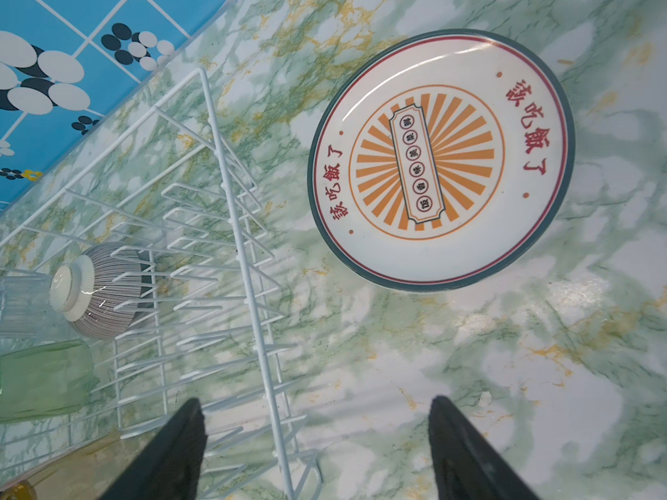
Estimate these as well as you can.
The depth of the top plate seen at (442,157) is 24cm.
Aligning the claw with the top plate in the gripper's own frame takes 9cm right and 2cm up.
